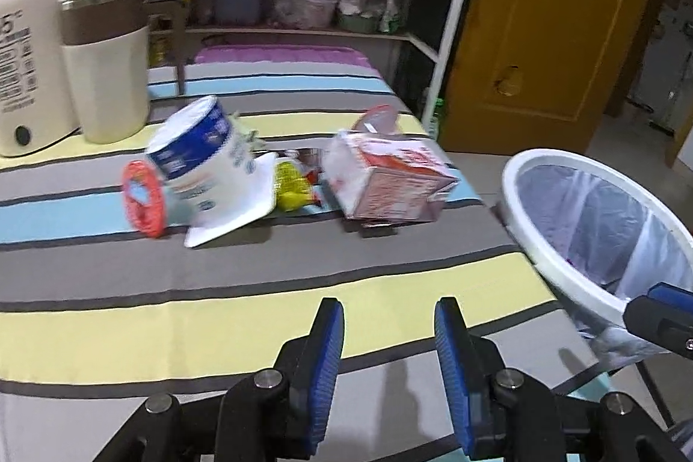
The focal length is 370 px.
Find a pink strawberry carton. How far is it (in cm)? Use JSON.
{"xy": [390, 182], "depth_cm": 21.2}
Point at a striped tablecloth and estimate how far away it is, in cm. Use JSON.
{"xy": [95, 332], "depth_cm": 13.5}
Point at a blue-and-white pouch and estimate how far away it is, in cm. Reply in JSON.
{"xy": [204, 166], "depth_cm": 17.1}
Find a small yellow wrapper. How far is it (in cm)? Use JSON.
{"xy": [293, 185], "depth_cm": 21.7}
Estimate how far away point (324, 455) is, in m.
0.126
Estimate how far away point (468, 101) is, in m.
1.274
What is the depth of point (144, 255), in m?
0.180
